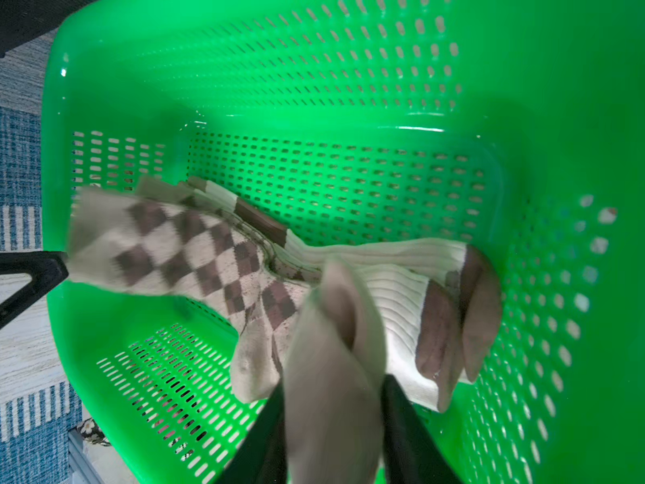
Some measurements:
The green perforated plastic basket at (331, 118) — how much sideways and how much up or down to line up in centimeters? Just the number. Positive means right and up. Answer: [-0.5, +7.4]
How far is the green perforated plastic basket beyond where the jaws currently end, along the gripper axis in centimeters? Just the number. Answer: 14.4
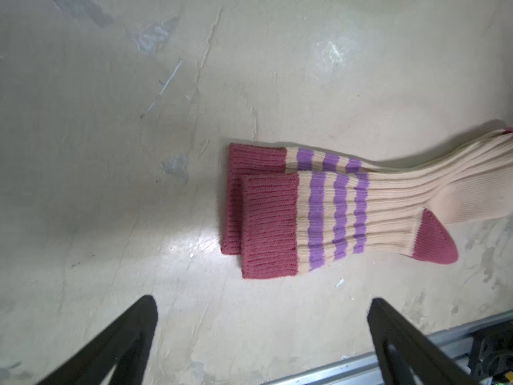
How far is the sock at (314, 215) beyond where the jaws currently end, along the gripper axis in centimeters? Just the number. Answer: 8.1
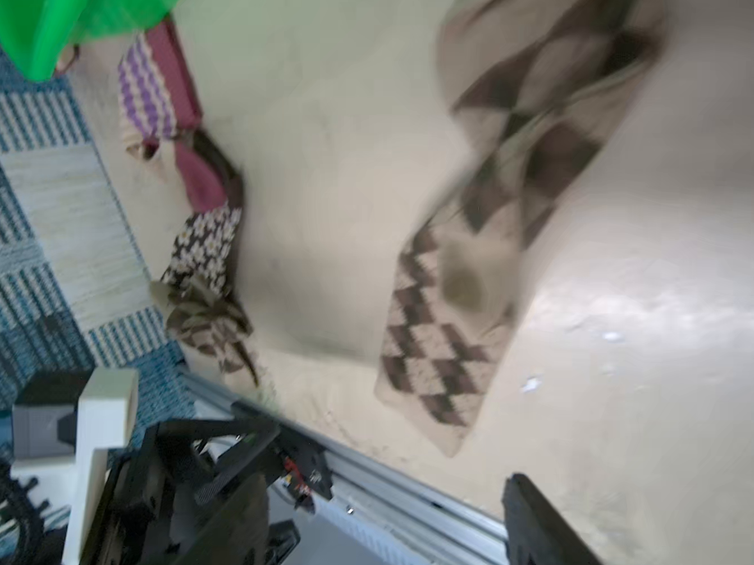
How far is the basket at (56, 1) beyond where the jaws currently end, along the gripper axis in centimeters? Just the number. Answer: 15.7
